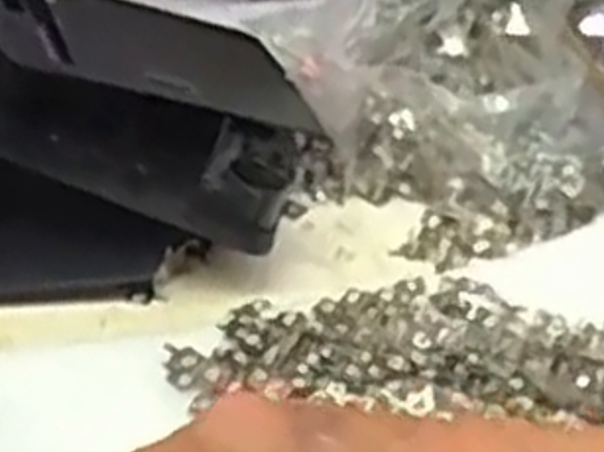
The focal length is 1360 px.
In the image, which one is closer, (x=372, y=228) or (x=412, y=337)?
(x=412, y=337)

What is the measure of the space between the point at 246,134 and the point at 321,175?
0.042m

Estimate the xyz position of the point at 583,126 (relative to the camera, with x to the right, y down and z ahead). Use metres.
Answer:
(0.110, -0.039, 0.548)

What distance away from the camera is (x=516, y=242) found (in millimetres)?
514

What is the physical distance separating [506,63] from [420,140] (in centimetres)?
8.0

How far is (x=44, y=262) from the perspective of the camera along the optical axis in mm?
465

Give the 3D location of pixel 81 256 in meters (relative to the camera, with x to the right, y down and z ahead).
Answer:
(-0.076, 0.011, 0.465)

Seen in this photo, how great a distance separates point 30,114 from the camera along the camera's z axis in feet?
1.583

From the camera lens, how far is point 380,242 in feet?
1.652

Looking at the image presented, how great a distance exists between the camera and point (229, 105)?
1.669 ft

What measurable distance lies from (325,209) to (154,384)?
0.404 feet

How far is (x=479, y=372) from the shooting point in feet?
1.434

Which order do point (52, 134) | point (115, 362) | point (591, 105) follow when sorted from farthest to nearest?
point (591, 105) → point (52, 134) → point (115, 362)

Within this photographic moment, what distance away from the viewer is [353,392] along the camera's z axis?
1.392 feet

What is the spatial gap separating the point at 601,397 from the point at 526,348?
0.028 metres

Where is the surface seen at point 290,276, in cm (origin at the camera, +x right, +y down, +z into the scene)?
(-0.4, 1.8, 48.0)

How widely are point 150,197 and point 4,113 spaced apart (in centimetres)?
6.4

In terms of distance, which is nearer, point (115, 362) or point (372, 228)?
point (115, 362)

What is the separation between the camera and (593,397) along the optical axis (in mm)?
432

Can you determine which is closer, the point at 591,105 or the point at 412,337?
the point at 412,337

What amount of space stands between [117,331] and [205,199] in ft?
0.177

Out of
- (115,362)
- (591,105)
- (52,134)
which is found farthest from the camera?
(591,105)

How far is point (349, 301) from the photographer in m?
0.461
